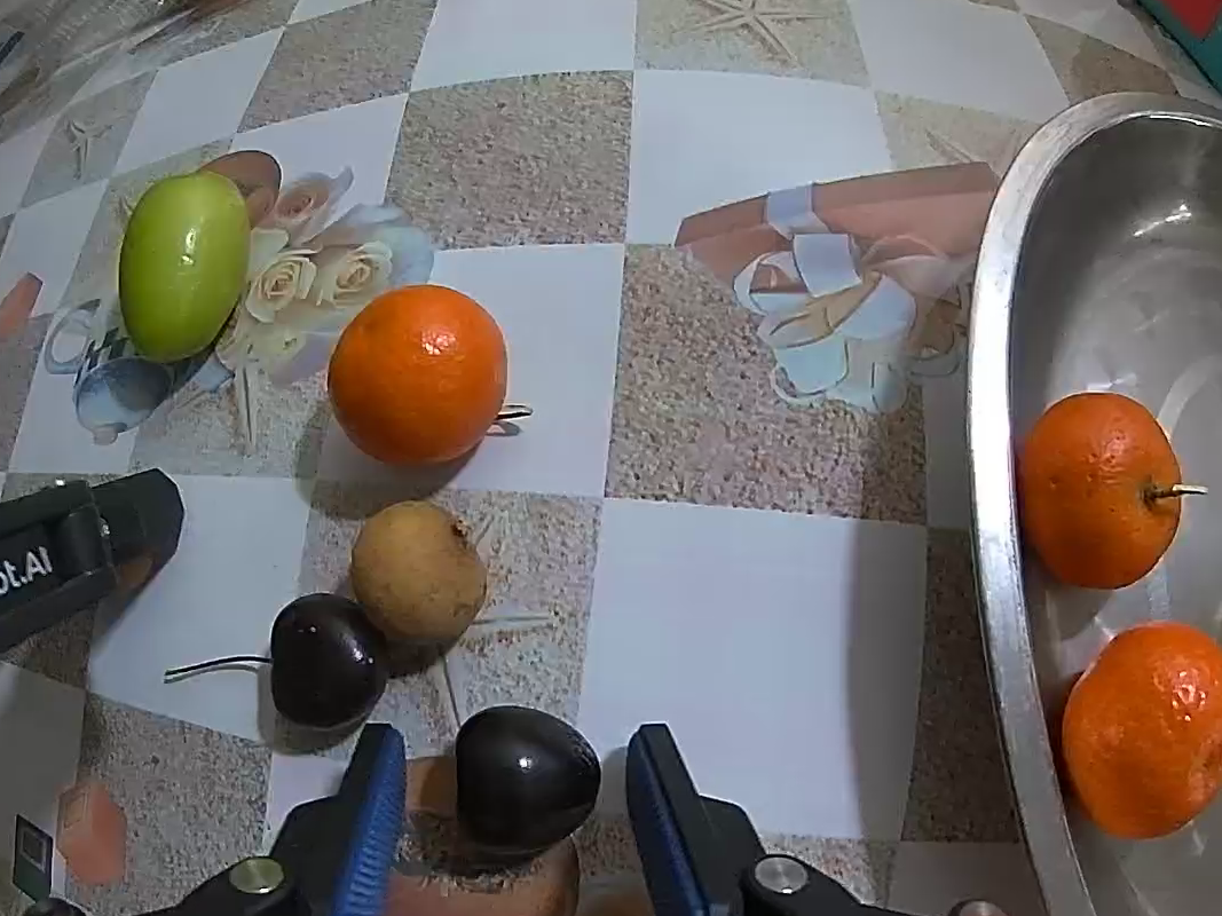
A lid slides in horizontally and hides the glossy checked oilcloth near column 741, row 578 only after hiding the stemmed dark cherry near column 325, row 658. From which side of the image does it enter: left or right? left
With a gradient filter shading the upper part of the frame, which of the dark plum-like fruit near column 527, row 789 or the glossy checked oilcloth near column 741, row 578 receives heavier shading? the glossy checked oilcloth
To look directly at the stemmed dark cherry near column 325, row 658, should a person facing the camera head-on turn left or right? right
If a waterline drawn on the image rose steadily from its bottom edge, which of the dark plum-like fruit near column 527, row 789 or the glossy checked oilcloth near column 741, row 578 would it reach first? the dark plum-like fruit
Would the dark plum-like fruit near column 527, row 789 have to shift right in the image to move horizontally toward the glossy checked oilcloth near column 741, row 578? yes
